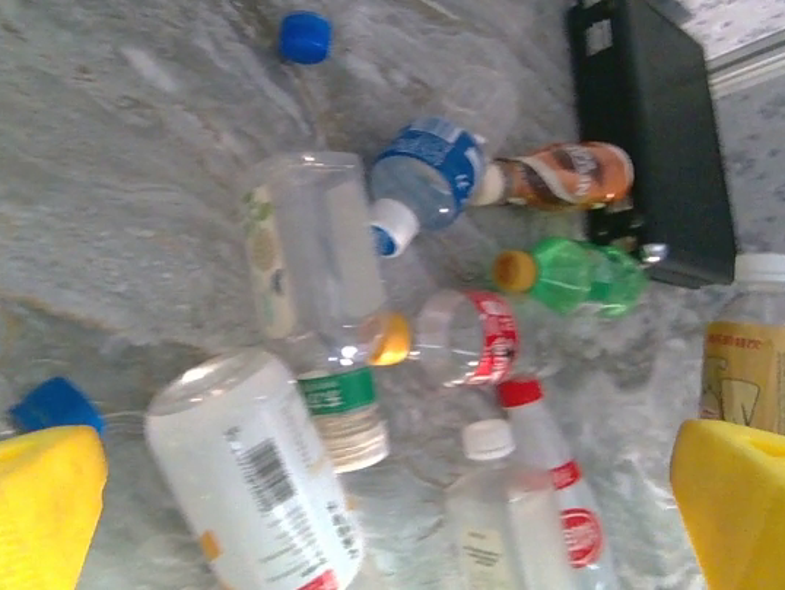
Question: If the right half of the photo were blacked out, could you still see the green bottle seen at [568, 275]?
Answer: No

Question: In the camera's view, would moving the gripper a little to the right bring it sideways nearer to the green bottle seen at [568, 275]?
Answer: Yes

